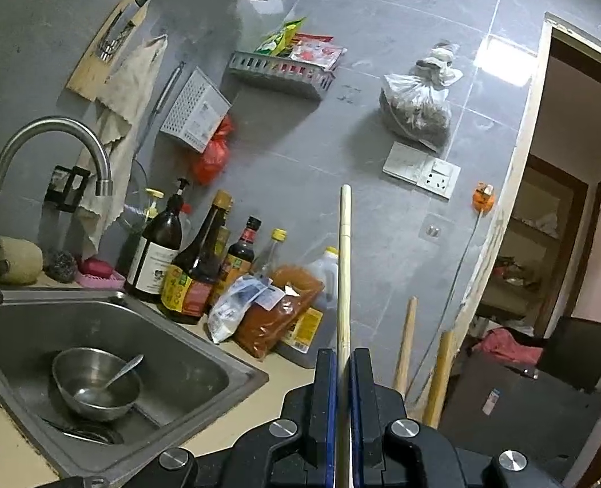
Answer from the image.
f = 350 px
<question>Is the surface at column 81, row 254 or the surface at column 466, row 60 the nearer one?
[1] the surface at column 466, row 60
[2] the surface at column 81, row 254</question>
<answer>2</answer>
<question>What distance is there between the surface at column 68, row 104 and the surface at column 81, row 254?
[1] 28.0 centimetres
[2] 48.9 centimetres</question>
<answer>1</answer>
<question>Length of the straight line joining the surface at column 379, row 52 and the surface at column 80, row 146?
[1] 75.8 centimetres
[2] 42.6 centimetres</question>
<answer>1</answer>
<question>Which has the larger depth value, the surface at column 68, row 104 or the surface at column 335, row 187?
[1] the surface at column 68, row 104
[2] the surface at column 335, row 187</question>
<answer>2</answer>
<question>depth of the surface at column 80, row 146
[1] 242.3 centimetres
[2] 87.5 centimetres
[3] 145.6 centimetres
[4] 52.6 centimetres</question>
<answer>4</answer>
<question>Which has the larger distance to the camera, the surface at column 379, row 52 or the surface at column 114, row 88?
[1] the surface at column 114, row 88
[2] the surface at column 379, row 52</question>
<answer>2</answer>
